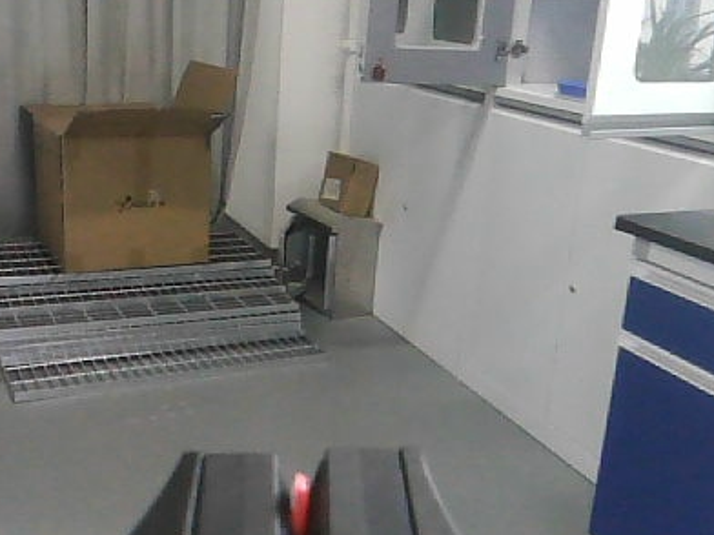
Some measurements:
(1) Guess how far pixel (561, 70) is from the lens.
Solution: 2.61 metres
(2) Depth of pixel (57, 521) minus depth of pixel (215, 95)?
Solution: -1.06 metres
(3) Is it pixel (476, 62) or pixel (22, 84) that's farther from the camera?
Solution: Pixel (22, 84)
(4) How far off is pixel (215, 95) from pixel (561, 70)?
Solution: 1.09 metres
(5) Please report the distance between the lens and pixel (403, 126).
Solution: 3.03 metres
